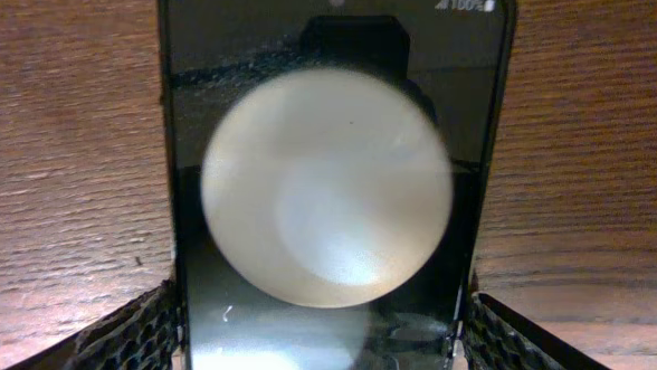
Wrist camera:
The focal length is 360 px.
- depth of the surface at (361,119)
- Approximately 8.3 cm.
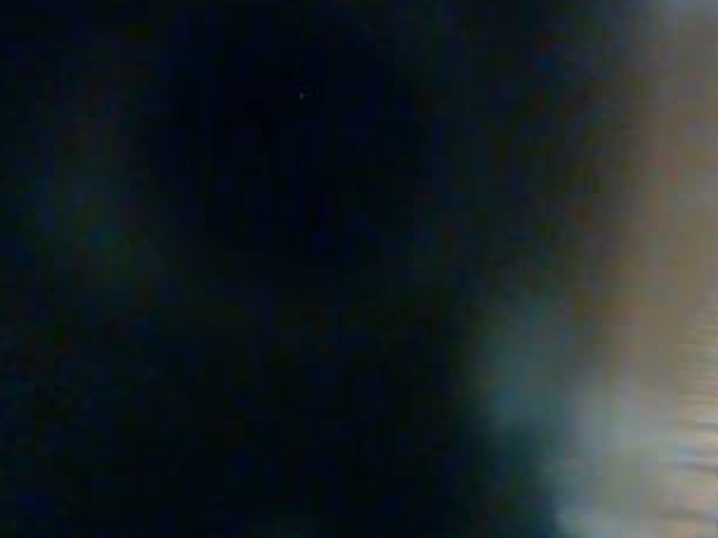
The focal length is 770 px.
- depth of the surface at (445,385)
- Approximately 14.2 cm.
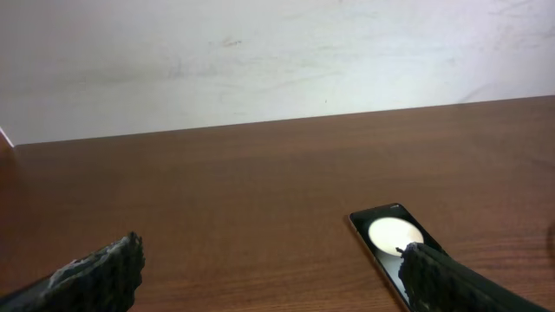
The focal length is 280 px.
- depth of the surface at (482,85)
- Approximately 61.9 cm.
